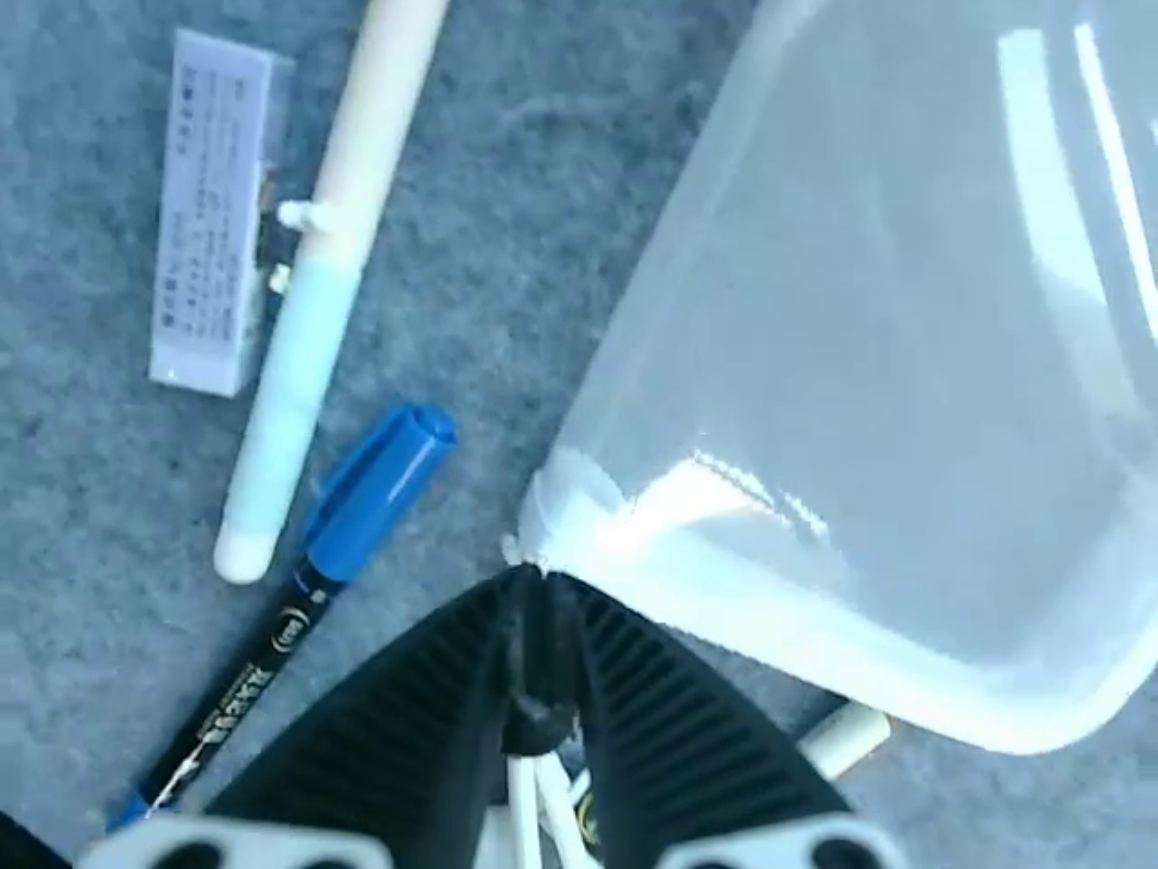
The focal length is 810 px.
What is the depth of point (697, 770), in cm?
8.8
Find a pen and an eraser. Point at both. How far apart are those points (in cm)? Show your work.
Pen: at (317, 299), depth: about 15.1 cm
Eraser: at (208, 207), depth: about 14.1 cm
Offset across the image: about 2.0 cm
Depth offset = 15.1 - 14.1 = 1.0 cm
Straight-line distance = sqrt(offset across the image^2 + depth offset^2) = sqrt(2.0^2 + 1.0^2) = 2.2 cm
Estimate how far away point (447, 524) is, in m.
0.175
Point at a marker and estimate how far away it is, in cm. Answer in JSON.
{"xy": [310, 563], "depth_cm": 16.8}
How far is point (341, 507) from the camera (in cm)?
16.5
